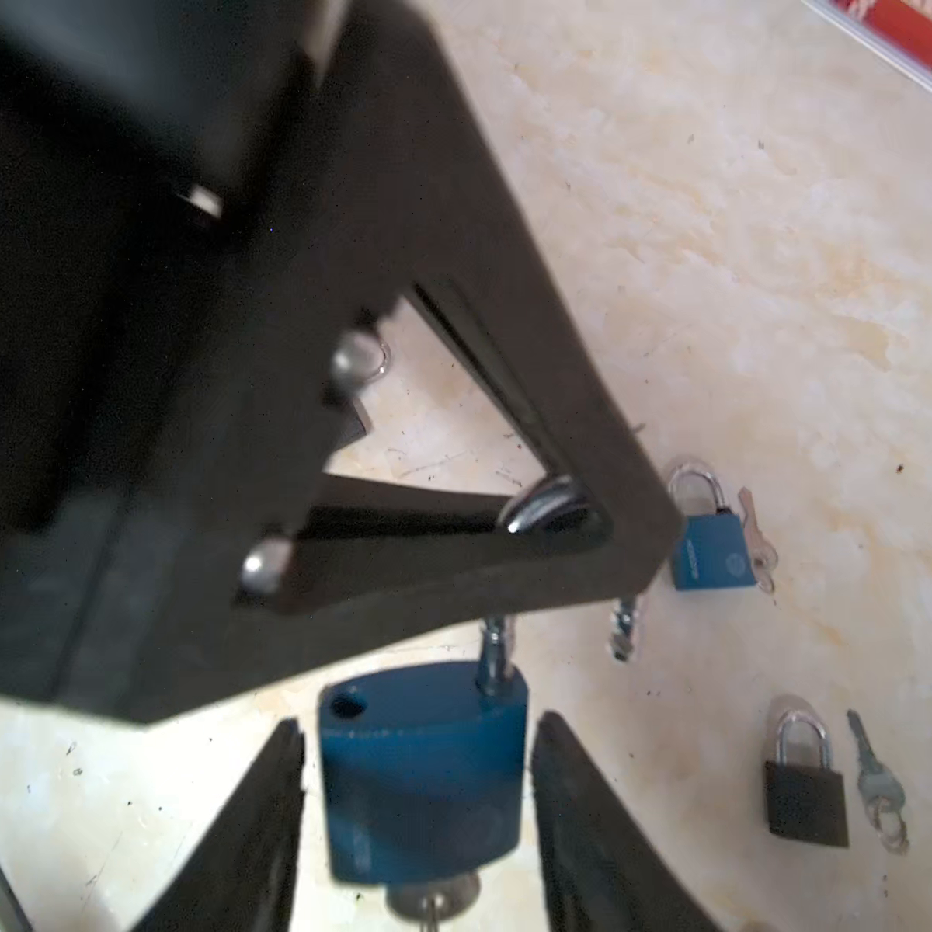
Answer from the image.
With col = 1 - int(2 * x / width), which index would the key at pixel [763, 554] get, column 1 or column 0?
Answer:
Column 0.
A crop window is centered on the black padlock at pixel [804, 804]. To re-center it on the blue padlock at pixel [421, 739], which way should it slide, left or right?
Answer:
Left.
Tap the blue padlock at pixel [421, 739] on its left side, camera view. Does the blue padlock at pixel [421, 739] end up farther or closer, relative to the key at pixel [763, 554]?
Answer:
Closer.
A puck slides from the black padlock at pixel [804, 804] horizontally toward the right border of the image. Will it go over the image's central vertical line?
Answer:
No.
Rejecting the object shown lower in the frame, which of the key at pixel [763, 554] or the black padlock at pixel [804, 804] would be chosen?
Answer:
The key.
